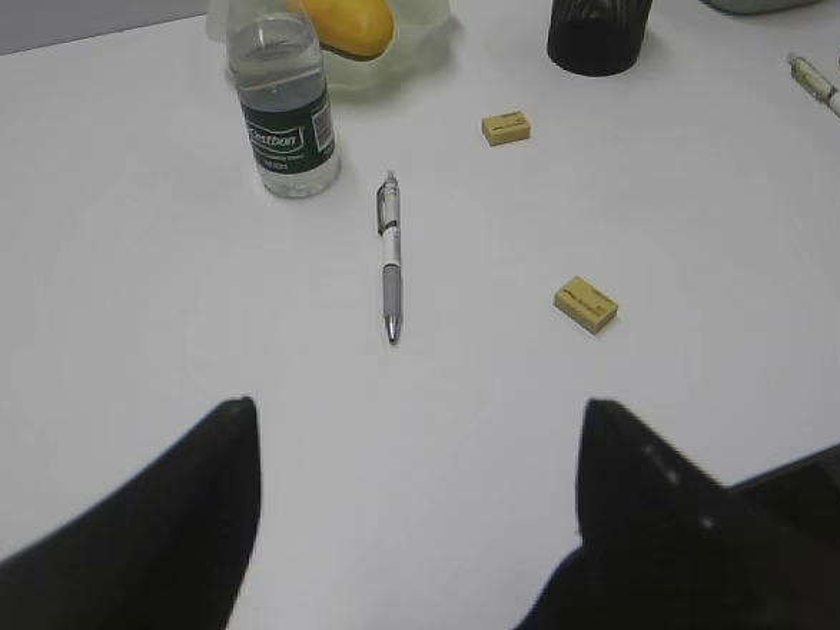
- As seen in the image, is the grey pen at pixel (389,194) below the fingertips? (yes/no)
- no
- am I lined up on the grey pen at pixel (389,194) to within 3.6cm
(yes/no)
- no
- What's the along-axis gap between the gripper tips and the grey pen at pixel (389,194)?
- 37.7cm
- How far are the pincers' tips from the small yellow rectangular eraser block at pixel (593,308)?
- 32.0cm
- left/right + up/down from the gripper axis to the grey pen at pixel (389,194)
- left: 1.3cm, down: 6.1cm
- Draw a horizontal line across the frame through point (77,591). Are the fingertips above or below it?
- above
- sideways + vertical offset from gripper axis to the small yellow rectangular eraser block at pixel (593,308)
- right: 11.0cm, down: 10.5cm
